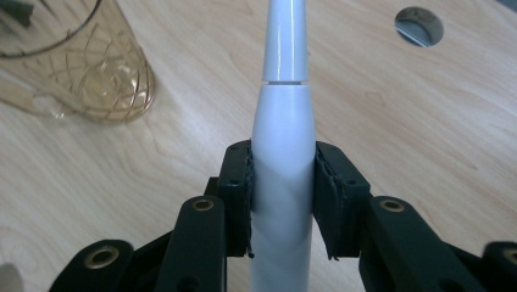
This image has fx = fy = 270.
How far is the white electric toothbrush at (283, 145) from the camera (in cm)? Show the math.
Real size ≈ 2.2 cm
Opposite edges: (251, 145), (315, 145)
Size in the image = 315 - 251 = 64 px
Distance from the camera = focal length * real size / size in the image = 270 * 2.2 / 64 = 9.3 cm
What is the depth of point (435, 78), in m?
0.249
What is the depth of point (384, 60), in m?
0.253
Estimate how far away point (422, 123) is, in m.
0.235
